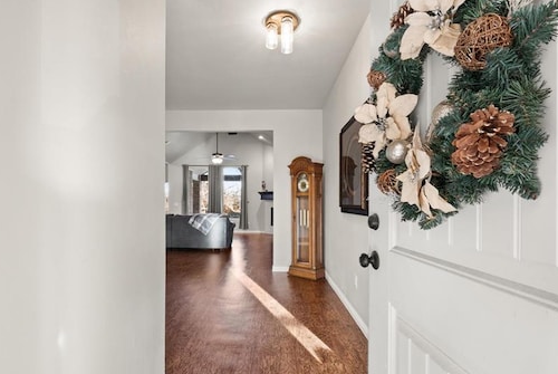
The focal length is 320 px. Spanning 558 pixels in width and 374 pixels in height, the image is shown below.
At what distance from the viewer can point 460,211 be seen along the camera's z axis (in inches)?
28.5

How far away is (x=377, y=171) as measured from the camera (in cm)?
94

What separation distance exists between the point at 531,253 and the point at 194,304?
310 centimetres

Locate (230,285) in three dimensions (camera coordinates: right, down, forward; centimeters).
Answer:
(-61, 123, 391)

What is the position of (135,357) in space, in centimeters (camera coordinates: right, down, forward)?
(-65, 77, 138)

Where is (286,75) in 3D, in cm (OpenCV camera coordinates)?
(8, -125, 366)

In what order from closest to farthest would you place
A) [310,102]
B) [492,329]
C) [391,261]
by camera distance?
[492,329]
[391,261]
[310,102]

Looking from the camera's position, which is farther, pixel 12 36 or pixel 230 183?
pixel 230 183

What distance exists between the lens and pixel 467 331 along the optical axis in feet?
2.24

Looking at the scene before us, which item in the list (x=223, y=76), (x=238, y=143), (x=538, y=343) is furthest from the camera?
(x=238, y=143)

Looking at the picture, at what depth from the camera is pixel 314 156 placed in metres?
4.84

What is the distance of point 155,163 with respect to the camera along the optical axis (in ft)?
5.51

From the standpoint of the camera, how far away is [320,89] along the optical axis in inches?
161

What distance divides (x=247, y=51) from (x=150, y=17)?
1.56 meters

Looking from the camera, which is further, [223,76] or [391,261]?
[223,76]

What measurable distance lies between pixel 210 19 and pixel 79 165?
1.95 metres

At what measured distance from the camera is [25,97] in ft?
2.63

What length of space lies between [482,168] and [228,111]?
4653 mm

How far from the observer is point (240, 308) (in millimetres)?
3033

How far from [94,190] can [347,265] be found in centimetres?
261

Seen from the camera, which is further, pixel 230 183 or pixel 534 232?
pixel 230 183

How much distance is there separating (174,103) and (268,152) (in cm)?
624

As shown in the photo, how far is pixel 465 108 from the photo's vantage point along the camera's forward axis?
0.62 m
